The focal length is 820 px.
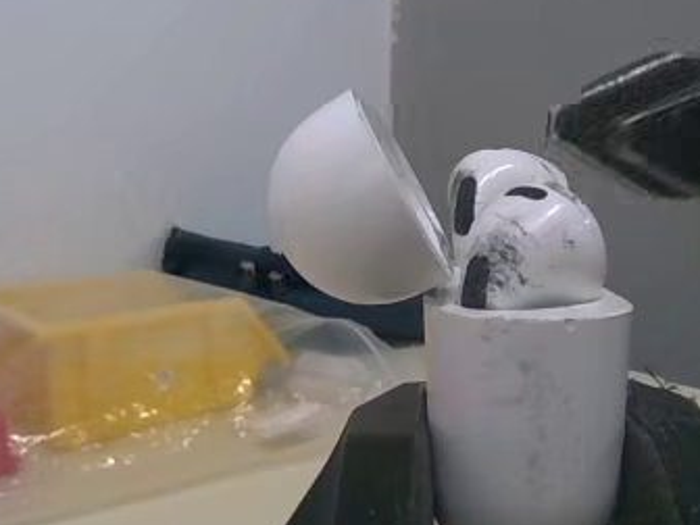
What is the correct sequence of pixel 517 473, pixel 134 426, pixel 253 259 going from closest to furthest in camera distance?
pixel 517 473, pixel 134 426, pixel 253 259

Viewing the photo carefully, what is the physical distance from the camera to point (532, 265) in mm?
78

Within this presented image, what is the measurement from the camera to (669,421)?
76 millimetres

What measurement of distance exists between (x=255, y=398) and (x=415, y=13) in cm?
52.1

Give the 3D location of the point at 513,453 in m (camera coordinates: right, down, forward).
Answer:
(0.016, 0.018, 0.076)

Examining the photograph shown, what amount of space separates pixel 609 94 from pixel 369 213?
55 millimetres

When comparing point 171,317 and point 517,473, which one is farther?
point 171,317

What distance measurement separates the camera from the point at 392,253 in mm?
86

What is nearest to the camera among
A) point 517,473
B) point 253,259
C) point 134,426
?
point 517,473

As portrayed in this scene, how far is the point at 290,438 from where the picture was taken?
519 millimetres

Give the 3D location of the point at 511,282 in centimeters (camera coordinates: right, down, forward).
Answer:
(1.6, 0.2, 7.9)

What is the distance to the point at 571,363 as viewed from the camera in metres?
0.075

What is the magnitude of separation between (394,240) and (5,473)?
16.17 inches

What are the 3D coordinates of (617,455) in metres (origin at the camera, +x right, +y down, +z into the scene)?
(0.027, 0.019, 0.078)

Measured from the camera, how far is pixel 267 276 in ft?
2.273

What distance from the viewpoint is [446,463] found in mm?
81

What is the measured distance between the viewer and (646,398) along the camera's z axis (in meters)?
0.082

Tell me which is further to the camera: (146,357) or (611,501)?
(146,357)

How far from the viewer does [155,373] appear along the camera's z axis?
0.534 m

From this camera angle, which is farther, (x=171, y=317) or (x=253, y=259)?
(x=253, y=259)

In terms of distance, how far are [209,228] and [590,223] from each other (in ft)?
2.470
